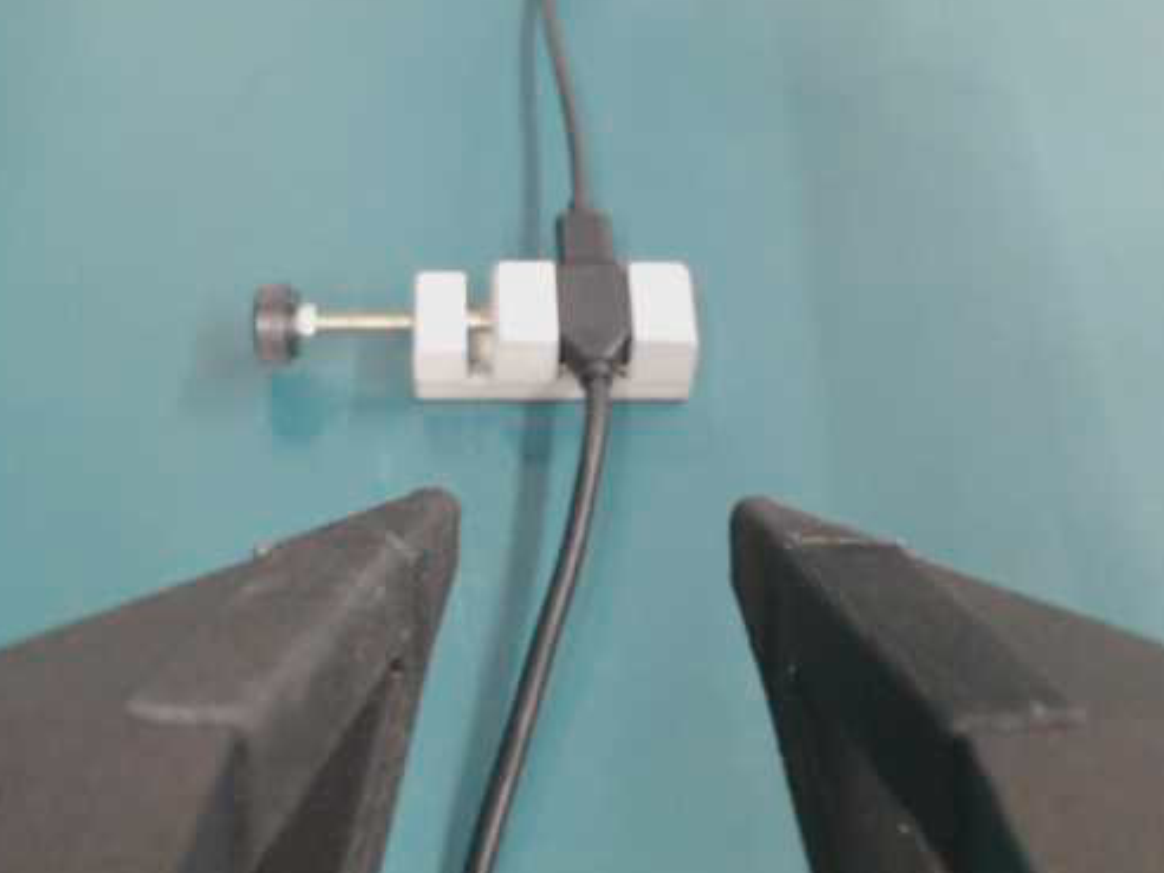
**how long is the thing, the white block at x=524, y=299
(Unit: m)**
0.028 metres

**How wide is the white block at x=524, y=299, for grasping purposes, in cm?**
1.3 centimetres

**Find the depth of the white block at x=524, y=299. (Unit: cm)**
33.2 centimetres

